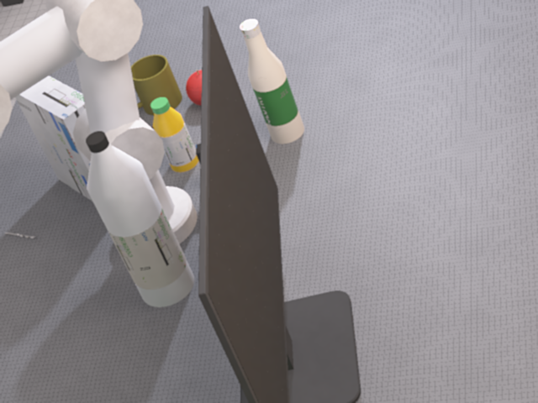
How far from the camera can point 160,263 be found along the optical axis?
194.6cm

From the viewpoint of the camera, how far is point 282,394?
1.639 meters

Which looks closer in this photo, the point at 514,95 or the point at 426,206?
the point at 426,206

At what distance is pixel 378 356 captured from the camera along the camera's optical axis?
180.1 centimetres

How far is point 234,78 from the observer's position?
6.040 ft

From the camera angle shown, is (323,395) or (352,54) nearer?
(323,395)

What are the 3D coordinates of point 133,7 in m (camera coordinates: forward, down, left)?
(1.863, -0.281, 0.196)

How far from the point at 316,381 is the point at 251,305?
10.06 inches

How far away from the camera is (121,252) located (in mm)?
1941

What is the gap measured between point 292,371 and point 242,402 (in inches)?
3.27

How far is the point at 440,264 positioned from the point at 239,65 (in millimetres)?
707

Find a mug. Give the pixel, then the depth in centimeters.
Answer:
(155,82), 233.7 centimeters

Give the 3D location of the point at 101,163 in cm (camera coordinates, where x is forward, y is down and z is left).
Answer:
(184.2, -5.4, 23.9)

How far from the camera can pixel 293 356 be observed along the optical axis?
1.833 meters

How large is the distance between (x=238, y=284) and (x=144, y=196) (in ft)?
1.282

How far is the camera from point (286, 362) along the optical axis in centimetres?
171.8

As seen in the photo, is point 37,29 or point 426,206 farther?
point 426,206

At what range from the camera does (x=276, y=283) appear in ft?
5.844
